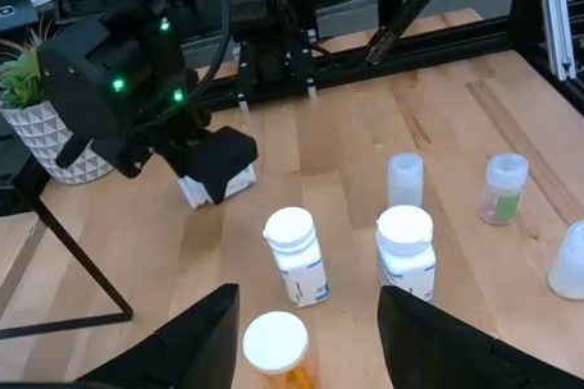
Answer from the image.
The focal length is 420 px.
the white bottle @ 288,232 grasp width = 3.6 cm
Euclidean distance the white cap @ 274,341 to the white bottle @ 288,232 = 8.7 cm
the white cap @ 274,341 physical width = 4.5 cm
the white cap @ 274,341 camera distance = 28.6 cm
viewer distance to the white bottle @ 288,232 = 32.8 cm
